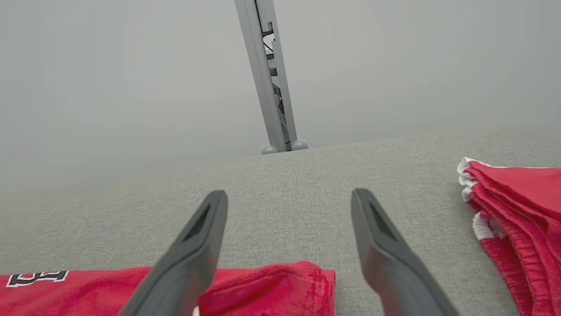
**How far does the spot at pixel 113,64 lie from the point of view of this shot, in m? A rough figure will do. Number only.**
0.69

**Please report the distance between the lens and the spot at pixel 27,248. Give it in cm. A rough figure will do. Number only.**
33

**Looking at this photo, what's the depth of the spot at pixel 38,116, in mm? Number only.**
767

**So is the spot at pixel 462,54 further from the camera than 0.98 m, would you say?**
no

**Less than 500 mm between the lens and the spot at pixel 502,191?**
yes

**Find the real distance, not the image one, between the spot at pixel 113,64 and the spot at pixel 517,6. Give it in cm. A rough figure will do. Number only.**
82

